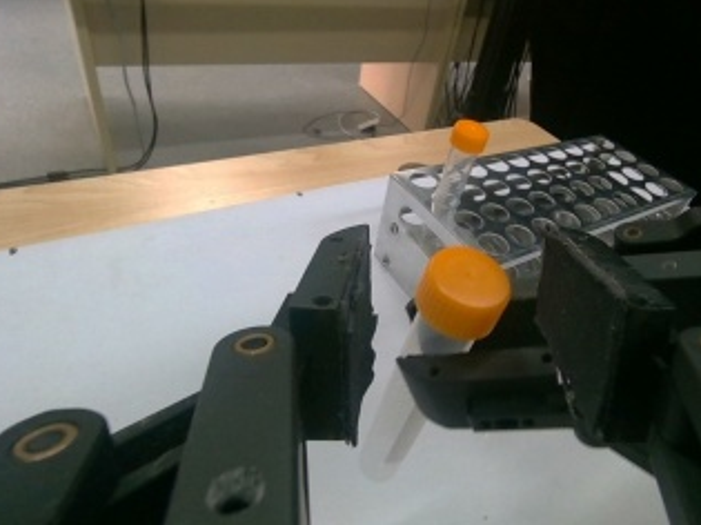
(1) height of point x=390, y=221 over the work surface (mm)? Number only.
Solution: 41
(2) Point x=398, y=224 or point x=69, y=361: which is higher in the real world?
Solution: point x=398, y=224
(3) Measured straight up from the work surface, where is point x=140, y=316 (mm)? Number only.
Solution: 0
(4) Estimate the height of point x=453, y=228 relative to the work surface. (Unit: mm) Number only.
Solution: 73
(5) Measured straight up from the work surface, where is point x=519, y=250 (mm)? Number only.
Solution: 72
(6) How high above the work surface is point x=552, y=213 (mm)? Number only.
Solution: 74
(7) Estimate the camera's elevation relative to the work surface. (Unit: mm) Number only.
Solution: 242
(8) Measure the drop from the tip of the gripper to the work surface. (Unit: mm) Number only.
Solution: 165
